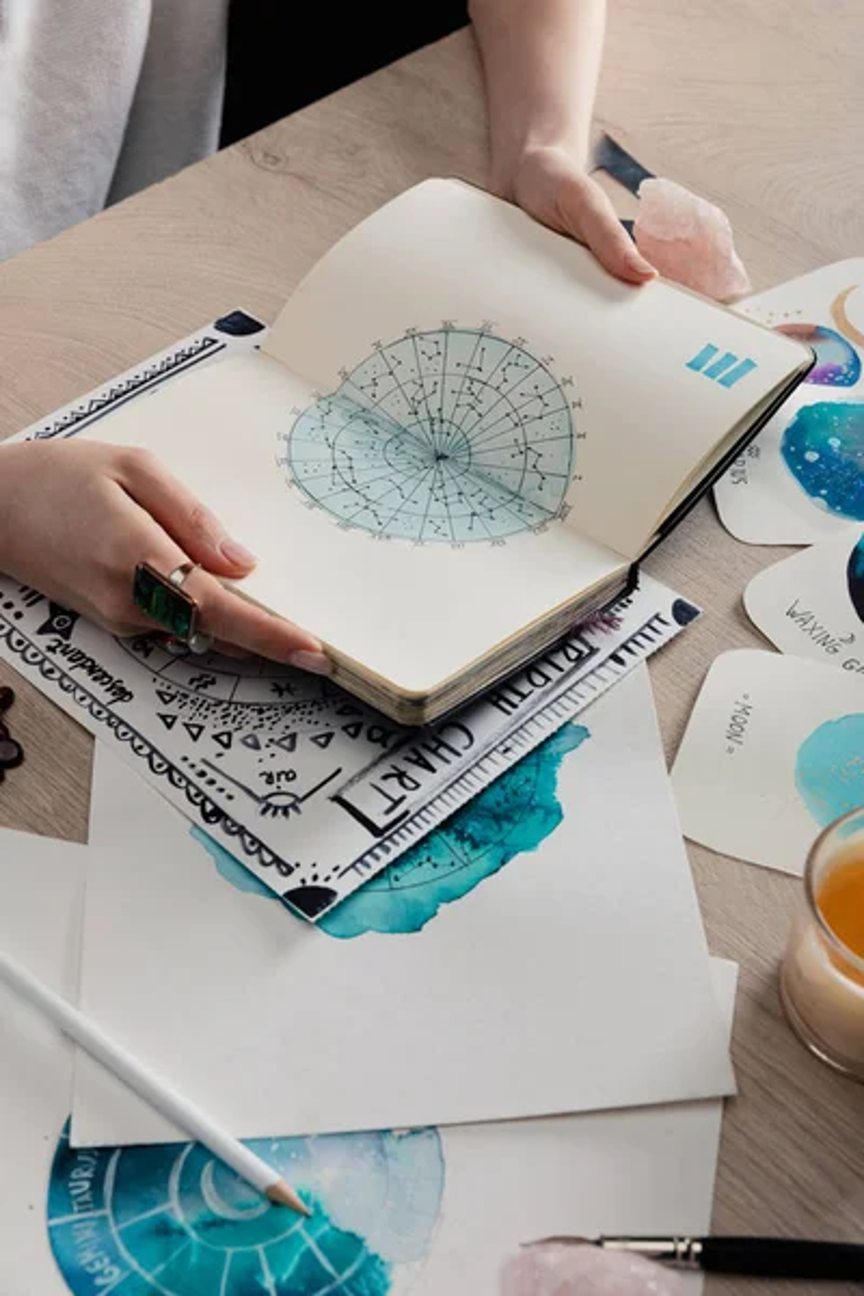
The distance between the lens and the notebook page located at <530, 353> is 82.5 centimetres.
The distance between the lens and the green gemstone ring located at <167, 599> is 75.4 centimetres.
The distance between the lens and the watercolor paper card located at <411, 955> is 69.8 centimetres.
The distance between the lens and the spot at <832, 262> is 93.4 centimetres.
